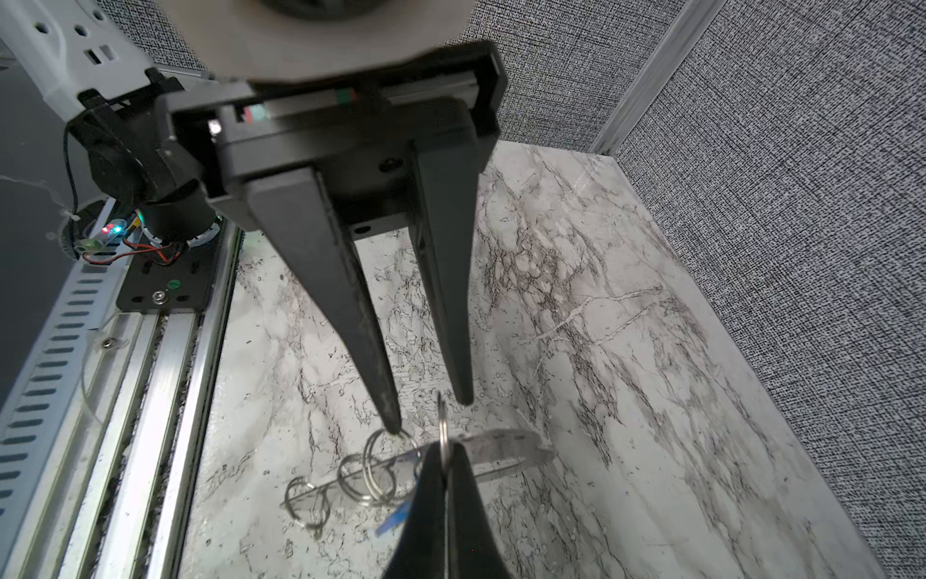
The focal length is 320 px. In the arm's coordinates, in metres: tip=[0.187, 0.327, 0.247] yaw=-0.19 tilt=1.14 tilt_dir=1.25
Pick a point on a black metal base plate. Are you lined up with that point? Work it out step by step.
Black metal base plate: pixel (145, 298)
Where the gripper would land if lowered vertically: (367, 517)
Error right in the image ≈ -0.232 m
Error up in the image ≈ 0.159 m
Image right, in the arm's axes = (cos(yaw), sin(yaw)) = (cos(-0.19), sin(-0.19)) = (0.982, -0.189)
Image up, in the arm's axes = (-sin(yaw), cos(yaw)) = (0.189, 0.982)
Move = error right × image right + error up × image up = -0.232 × (0.982, -0.189) + 0.159 × (0.189, 0.982) = (-0.198, 0.200) m
Goal = tip + move = (0.187, 0.327) + (-0.198, 0.200) = (-0.011, 0.527) m
Distance to move = √((-0.198)² + 0.200²) = 0.281 m
Lined up (within 0.02 m)? 0.281 ≥ 0.02, so no
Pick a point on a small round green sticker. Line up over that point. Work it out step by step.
Small round green sticker: pixel (172, 286)
Where the gripper would land if lowered vertically: (367, 517)
Error right in the image ≈ -0.216 m
Error up in the image ≈ 0.175 m
Image right, in the arm's axes = (cos(yaw), sin(yaw)) = (cos(-0.19), sin(-0.19)) = (0.982, -0.189)
Image up, in the arm's axes = (-sin(yaw), cos(yaw)) = (0.189, 0.982)
Move = error right × image right + error up × image up = -0.216 × (0.982, -0.189) + 0.175 × (0.189, 0.982) = (-0.179, 0.213) m
Goal = tip + move = (0.187, 0.327) + (-0.179, 0.213) = (0.008, 0.540) m
Distance to move = √((-0.179)² + 0.213²) = 0.278 m
Lined up to begin with (within 0.02 m)? 0.278 ≥ 0.02, so no
